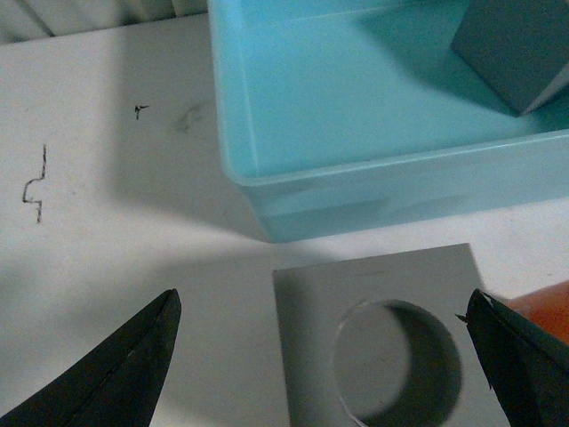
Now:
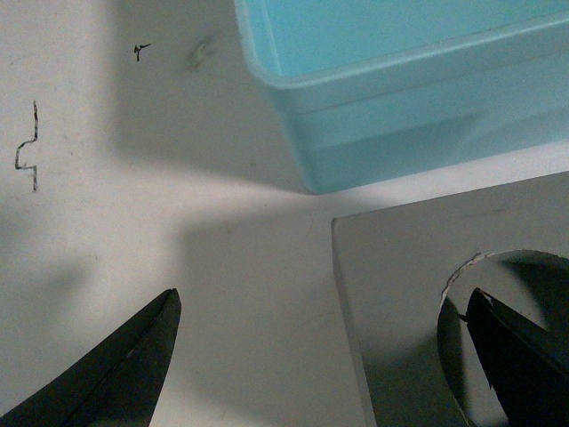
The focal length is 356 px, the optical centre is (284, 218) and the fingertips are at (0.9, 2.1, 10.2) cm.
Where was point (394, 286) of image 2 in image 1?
[308, 319]
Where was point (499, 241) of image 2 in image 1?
[378, 293]
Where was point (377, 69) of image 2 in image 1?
[311, 177]
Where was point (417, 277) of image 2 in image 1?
[324, 313]
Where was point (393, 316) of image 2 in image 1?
[306, 339]
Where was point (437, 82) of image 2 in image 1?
[356, 182]
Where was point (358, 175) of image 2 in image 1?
[306, 232]
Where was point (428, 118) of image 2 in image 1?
[353, 200]
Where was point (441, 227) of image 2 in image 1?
[343, 281]
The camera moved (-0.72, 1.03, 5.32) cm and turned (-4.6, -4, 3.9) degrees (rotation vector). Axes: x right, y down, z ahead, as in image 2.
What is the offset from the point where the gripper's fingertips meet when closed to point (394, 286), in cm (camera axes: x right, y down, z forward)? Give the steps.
In image 1: (308, 319)
Lens distortion: small
With the camera's turn undone = (308, 319) rotated by (4.6, 4, -3.9) degrees = (338, 287)
Shift in x = 338 - 394 = -56 px
Pixels from centre = 338 - 284 = 54 px
Depth = (focal length · move right - pixels from centre · move ahead) / shift = (356 · (-0.72) - 54 · 5.32) / (-56) = (-256.32 - 287.28) / (-56) = -543.6 / (-56) = 9.7 cm
Right of the camera = (x - centre x) · depth / focal length = (394 - 284) · 9.7 / 356 = 3.0 cm
Down from the camera = (y - centre y) · depth / focal length = (286 - 218) · 9.7 / 356 = 1.9 cm
From the fingertips = (right, down, depth) - fingertips = (3.0, 1.9, 9.7) - (0.9, 2.1, 10.2) = (2.1, -0.2, -0.5) cm
Between the fingers? maybe
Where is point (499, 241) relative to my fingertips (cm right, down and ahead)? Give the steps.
In image 1: (378, 293)
Lens distortion: small
With the camera's turn undone = (378, 293) rotated by (4.6, 4, -3.9) degrees = (408, 257)
Shift in x = 408 - 499 = -91 px
Pixels from centre = 408 - 284 = 124 px
Depth = (focal length · move right - pixels from centre · move ahead) / shift = (356 · (-0.72) - 124 · 5.32) / (-91) = (-256.32 - 659.68) / (-91) = -916 / (-91) = 10.1 cm
Right of the camera = (x - centre x) · depth / focal length = (499 - 284) · 10.1 / 356 = 6.1 cm
Down from the camera = (y - centre y) · depth / focal length = (241 - 218) · 10.1 / 356 = 0.7 cm
From the fingertips = (right, down, depth) - fingertips = (6.1, 0.7, 10.1) - (0.9, 2.1, 10.2) = (5.2, -1.4, -0.1) cm
Between the fingers? no
